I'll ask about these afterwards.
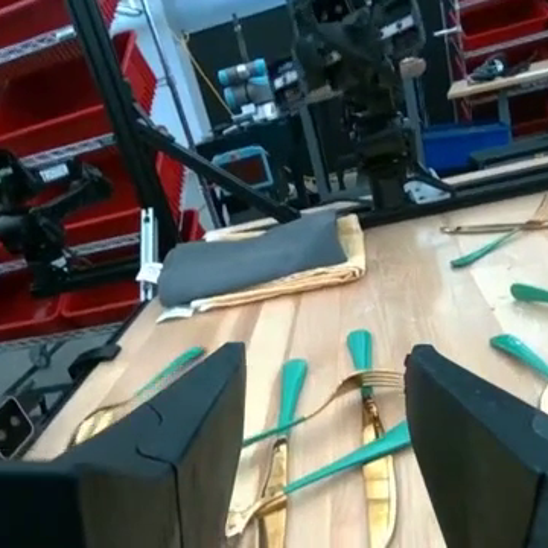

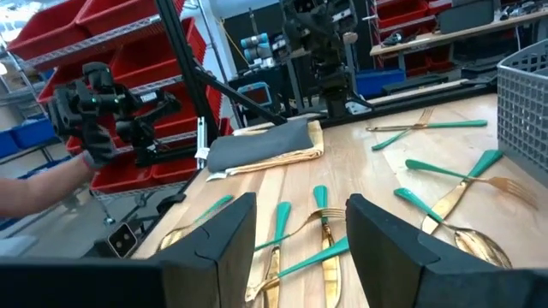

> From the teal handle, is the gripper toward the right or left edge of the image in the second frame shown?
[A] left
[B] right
[A]
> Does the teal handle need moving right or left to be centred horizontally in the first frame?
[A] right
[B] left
[B]
